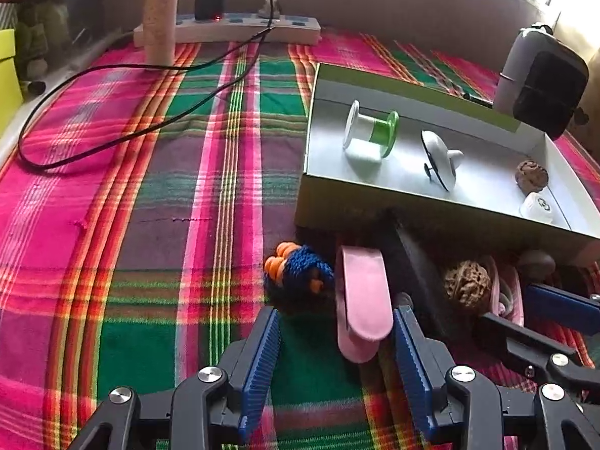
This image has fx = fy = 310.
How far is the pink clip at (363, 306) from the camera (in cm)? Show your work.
Actual size ~ 4.7 cm
Edge pixels: (361, 247), (366, 361)
Size in the image = sqrt((366 - 361)**2 + (361 - 247)**2) = 114 px
Distance = focal length * actual size / size in the image = 310 * 4.7 / 114 = 12.8 cm
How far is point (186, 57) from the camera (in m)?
0.283
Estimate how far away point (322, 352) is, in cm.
12.4
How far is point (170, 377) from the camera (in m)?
0.102
